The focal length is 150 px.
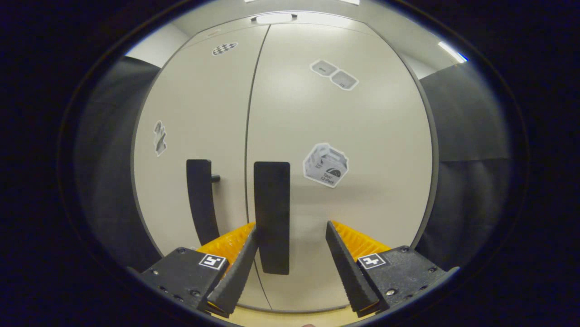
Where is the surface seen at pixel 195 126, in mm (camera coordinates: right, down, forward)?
(-119, -56, 146)

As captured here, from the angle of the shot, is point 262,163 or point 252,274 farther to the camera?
point 252,274

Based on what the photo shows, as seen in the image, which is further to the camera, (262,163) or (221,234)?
(221,234)

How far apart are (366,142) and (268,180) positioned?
0.113 meters

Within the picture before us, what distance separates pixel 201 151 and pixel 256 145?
0.069m

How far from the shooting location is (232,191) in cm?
14.9

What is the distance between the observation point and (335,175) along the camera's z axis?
5.72 inches

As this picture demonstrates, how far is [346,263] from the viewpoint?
0.071 metres

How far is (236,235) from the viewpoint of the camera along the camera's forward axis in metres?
0.112

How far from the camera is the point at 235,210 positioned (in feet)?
0.493

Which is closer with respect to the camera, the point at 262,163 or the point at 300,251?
the point at 262,163

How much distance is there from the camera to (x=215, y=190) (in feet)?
0.489

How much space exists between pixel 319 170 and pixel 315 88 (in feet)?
0.349

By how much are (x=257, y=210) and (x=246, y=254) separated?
0.047m

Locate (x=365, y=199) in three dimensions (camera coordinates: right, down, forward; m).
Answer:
(0.083, 0.041, 0.144)

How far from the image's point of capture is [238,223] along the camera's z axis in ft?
0.495

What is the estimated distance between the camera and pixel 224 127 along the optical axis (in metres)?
0.147

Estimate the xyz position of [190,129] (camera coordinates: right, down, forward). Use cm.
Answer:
(-12.7, -5.4, 14.6)

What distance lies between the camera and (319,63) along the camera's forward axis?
0.467ft

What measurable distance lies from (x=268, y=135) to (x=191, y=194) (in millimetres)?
103

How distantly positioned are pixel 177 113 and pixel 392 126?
0.938 feet
